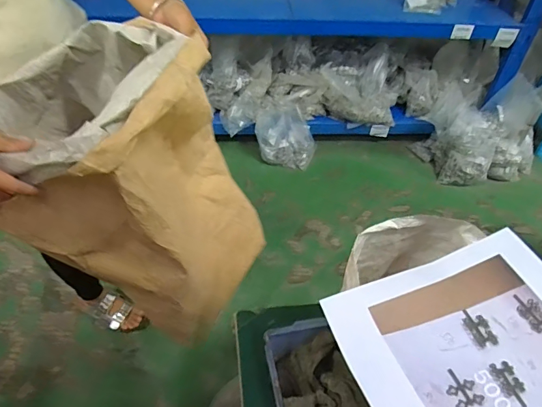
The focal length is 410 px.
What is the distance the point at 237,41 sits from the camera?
170.6cm

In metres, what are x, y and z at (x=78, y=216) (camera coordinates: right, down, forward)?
(-0.278, 0.018, 0.588)

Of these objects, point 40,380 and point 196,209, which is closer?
point 196,209

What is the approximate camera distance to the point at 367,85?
5.821ft

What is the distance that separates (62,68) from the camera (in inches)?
22.90

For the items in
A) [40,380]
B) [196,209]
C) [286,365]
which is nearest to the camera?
[286,365]

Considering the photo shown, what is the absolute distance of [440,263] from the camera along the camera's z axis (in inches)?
15.19

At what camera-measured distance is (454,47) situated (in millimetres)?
1821

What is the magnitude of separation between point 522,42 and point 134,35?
168.7 centimetres

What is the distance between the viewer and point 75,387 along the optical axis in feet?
3.560

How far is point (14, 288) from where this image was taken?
4.243 ft

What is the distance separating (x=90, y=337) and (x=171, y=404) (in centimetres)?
32.1

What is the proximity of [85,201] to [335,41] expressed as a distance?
1.678 metres

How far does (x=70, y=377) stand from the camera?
1100mm

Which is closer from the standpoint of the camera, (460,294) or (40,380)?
(460,294)

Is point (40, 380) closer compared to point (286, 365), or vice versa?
point (286, 365)

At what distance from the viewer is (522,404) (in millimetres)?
307

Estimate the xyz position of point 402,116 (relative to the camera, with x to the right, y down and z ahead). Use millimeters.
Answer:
(618, -409, 1916)

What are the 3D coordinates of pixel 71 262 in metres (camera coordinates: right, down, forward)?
(-0.309, 0.091, 0.630)

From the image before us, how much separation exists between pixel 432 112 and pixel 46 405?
5.764ft

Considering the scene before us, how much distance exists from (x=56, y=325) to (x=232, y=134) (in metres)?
0.976

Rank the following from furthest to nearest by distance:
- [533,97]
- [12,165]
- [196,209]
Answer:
[533,97], [196,209], [12,165]

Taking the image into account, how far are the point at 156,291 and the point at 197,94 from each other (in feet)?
1.039
